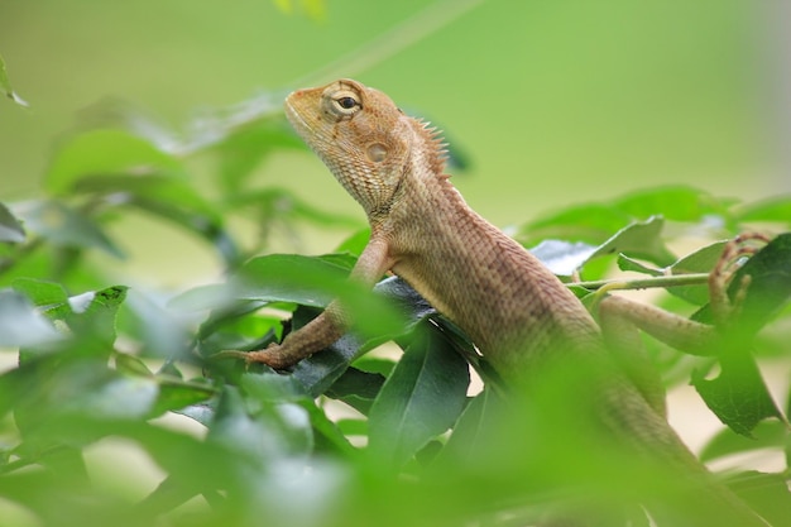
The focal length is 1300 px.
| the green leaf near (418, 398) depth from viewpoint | 212 mm |
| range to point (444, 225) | 267 mm |
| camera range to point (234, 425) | 178 mm |
